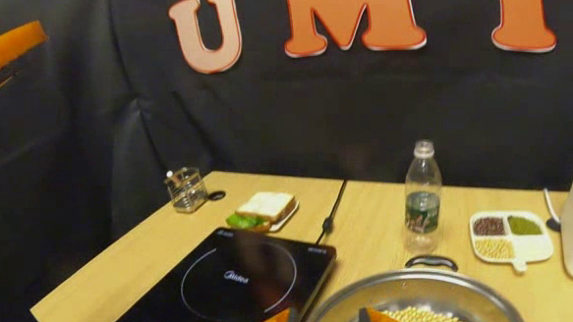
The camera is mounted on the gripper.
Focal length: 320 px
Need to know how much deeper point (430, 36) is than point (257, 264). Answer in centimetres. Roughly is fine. 15 centimetres, approximately.
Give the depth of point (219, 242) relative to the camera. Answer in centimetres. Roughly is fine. I'd say 54 centimetres.
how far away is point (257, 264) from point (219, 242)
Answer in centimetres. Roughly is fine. 10 centimetres or so.
